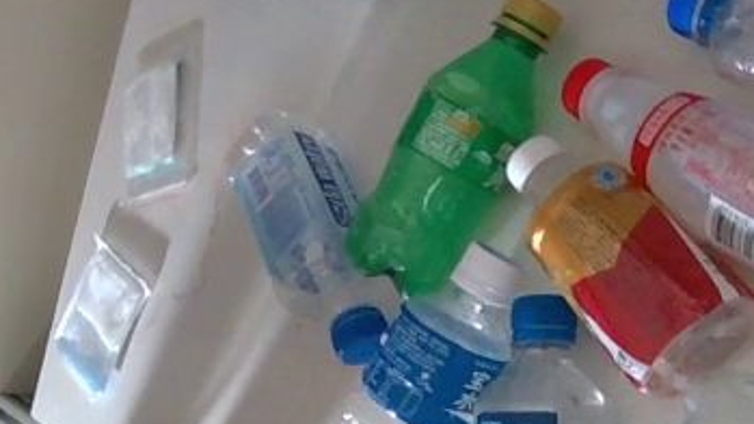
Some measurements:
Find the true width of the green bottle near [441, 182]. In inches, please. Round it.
2 inches

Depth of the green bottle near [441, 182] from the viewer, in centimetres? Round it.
42 centimetres

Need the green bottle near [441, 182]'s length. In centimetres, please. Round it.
15 centimetres

